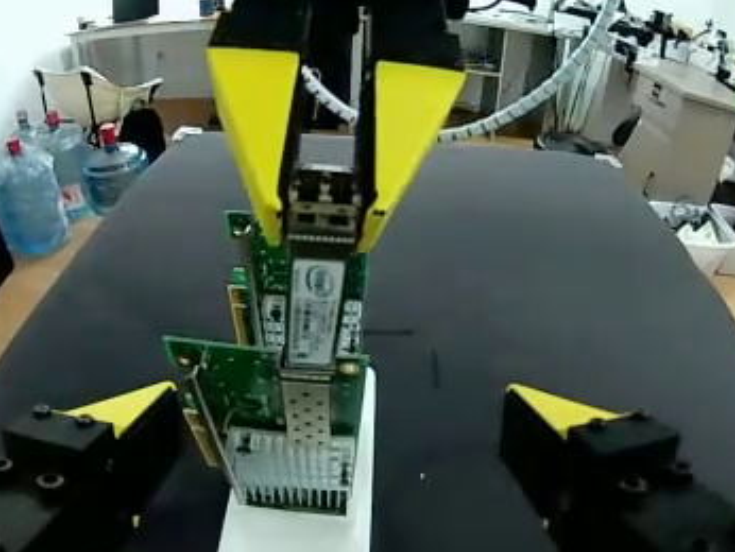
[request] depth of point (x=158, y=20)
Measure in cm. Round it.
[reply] 199 cm
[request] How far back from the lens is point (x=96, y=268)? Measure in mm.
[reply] 374 mm
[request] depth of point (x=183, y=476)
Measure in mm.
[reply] 238 mm
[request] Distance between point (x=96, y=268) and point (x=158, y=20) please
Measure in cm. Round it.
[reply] 232 cm
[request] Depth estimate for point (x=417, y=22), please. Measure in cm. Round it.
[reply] 13 cm
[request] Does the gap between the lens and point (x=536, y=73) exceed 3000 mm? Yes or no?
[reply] No
